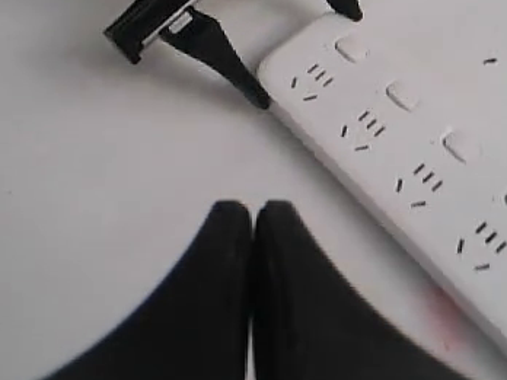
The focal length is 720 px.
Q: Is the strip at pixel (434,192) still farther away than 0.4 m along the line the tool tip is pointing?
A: no
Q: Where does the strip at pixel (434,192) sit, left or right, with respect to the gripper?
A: right
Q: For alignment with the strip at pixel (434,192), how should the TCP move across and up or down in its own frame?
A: 0.100 m to the right, then 0.108 m down
